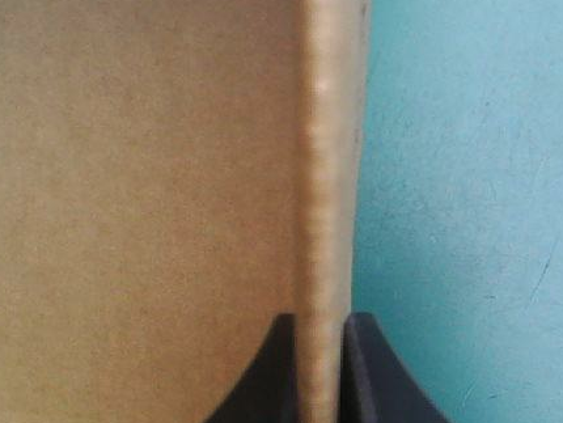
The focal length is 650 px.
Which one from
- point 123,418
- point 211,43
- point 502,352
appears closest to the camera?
point 211,43

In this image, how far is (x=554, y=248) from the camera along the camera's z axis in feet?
1.227

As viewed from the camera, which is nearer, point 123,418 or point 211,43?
point 211,43

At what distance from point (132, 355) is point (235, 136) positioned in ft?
0.219

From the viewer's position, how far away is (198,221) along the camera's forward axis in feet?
0.522

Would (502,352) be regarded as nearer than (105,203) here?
No

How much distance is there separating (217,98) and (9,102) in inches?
2.01

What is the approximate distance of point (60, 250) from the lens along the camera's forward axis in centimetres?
16.9

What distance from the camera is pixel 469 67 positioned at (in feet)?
1.336

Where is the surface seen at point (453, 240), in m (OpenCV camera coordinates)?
(0.105, 0.018, 0.389)

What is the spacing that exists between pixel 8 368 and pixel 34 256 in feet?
0.115

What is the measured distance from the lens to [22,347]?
18.0cm

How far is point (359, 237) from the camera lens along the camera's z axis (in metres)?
0.403

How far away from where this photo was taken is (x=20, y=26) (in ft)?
0.500

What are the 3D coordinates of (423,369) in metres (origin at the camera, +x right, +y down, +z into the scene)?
(0.083, 0.093, 0.379)

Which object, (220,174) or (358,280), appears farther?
(358,280)

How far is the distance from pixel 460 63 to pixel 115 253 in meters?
0.307

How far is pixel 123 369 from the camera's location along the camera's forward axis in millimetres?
177

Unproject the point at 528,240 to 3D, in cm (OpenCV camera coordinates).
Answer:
(14.7, 1.7, 37.9)

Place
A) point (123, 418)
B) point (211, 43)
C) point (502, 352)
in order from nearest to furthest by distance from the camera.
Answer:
point (211, 43) → point (123, 418) → point (502, 352)

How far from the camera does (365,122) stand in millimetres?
417

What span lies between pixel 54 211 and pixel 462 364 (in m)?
0.278

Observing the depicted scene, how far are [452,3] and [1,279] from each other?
0.343 m
